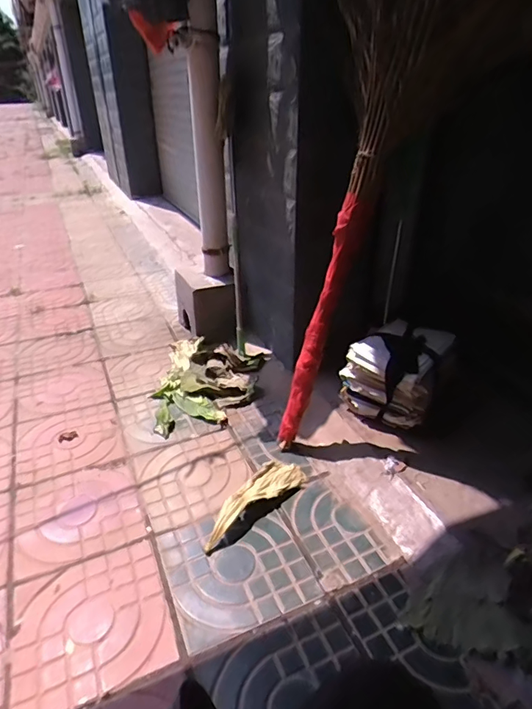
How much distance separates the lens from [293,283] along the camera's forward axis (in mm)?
1453

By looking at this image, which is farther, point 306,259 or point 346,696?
point 306,259

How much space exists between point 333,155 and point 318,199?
0.130 meters

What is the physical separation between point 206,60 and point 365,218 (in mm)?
919

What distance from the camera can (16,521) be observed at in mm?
1194

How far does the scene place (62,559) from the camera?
3.602ft

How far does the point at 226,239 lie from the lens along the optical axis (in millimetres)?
1830

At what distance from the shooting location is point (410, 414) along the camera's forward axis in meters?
1.249

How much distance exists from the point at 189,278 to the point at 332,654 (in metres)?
1.381

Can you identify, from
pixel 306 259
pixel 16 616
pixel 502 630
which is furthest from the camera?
pixel 306 259

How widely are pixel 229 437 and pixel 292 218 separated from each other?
678mm

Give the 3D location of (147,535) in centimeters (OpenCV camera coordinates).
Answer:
(-29.1, 44.5, 113.9)

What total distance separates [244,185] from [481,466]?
1148 mm

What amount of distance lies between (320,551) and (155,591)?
375 mm

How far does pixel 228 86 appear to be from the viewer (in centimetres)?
157.5

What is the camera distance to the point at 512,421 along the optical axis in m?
1.226

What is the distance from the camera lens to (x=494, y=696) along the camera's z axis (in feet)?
2.687

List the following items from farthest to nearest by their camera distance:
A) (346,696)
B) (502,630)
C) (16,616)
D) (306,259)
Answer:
1. (306,259)
2. (16,616)
3. (502,630)
4. (346,696)

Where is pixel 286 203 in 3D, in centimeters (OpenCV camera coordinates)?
(6.2, -44.8, 137.5)

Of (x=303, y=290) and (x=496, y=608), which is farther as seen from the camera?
(x=303, y=290)

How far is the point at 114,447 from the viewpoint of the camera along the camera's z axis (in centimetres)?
141.2

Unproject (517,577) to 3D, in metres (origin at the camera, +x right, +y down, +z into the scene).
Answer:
(0.498, 0.443, 0.918)
